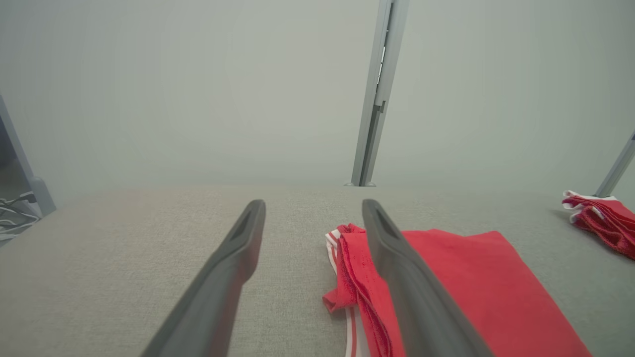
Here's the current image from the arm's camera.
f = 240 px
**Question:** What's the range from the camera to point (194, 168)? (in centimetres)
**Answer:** Depth: 70.6 cm.

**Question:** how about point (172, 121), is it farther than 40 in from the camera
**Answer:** no

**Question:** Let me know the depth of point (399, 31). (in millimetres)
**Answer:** Depth: 616 mm.

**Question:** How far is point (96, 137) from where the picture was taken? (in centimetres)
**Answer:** Depth: 63.5 cm.

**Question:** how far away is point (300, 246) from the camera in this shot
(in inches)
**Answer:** I'd say 11.6 in.

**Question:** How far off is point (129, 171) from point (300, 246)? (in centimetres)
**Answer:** It's about 66.4 cm.

